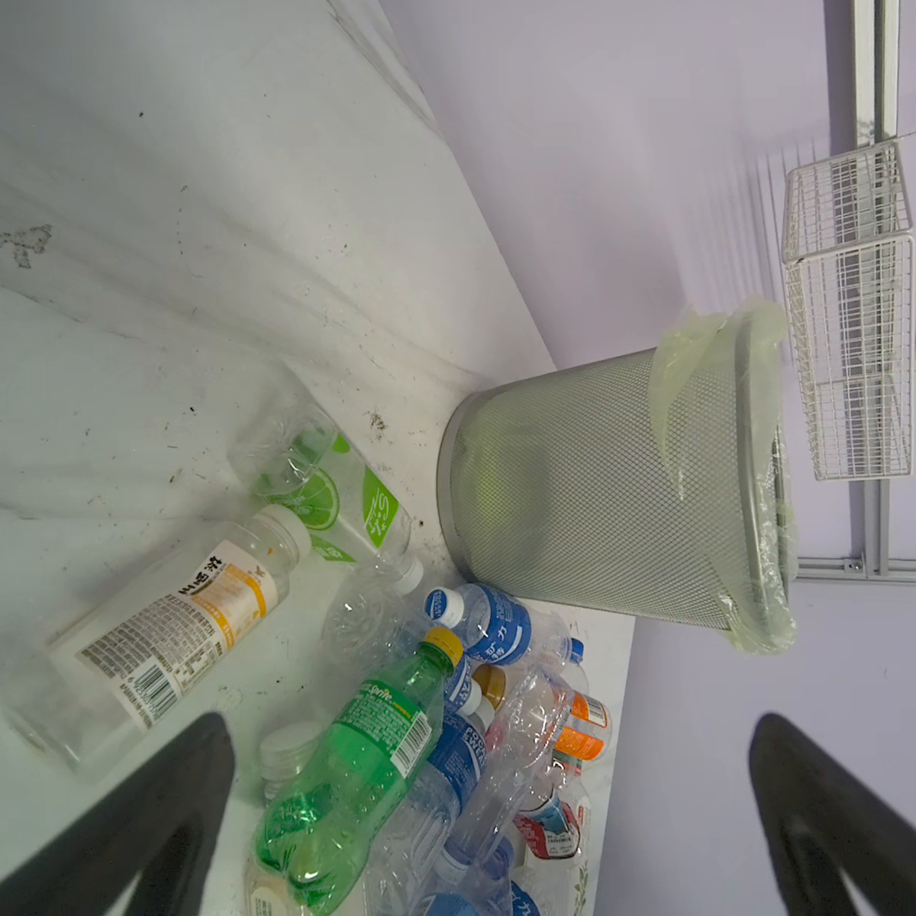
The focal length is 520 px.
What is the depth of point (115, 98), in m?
0.29
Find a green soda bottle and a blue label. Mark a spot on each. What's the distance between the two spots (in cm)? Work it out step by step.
Green soda bottle: at (323, 822), depth ≈ 27.7 cm
Blue label: at (501, 646), depth ≈ 48.2 cm
Difference in the image plane ≈ 9.9 cm
Depth difference = 48.2 − 27.7 = 20.5 cm
Distance = √(difference in the image plane² + depth difference²) = √(9.9² + 20.5²) = 22.8 cm
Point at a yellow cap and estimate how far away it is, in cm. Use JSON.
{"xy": [440, 637], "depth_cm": 37.0}
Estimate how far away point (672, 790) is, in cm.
83.8
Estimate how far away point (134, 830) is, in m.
0.07
